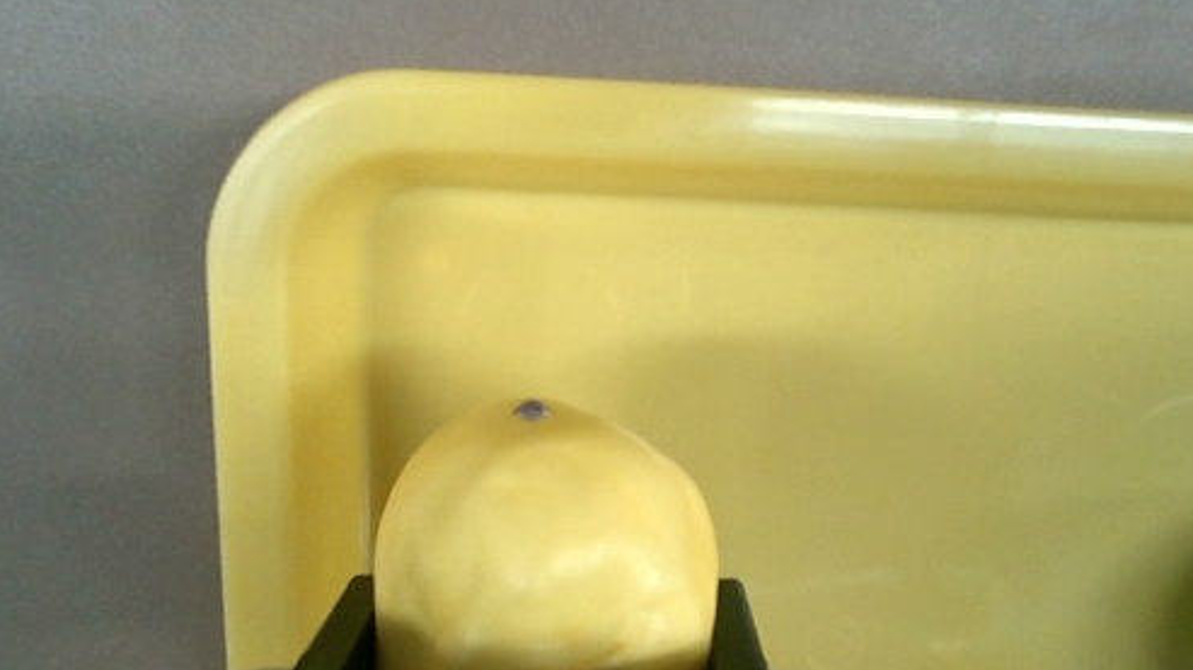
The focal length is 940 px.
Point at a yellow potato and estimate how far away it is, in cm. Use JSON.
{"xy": [536, 547], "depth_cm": 12.7}
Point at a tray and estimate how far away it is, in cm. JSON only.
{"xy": [915, 349], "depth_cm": 20.9}
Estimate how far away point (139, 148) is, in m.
0.191
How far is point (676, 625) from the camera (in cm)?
13.1
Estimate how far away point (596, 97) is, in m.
0.170
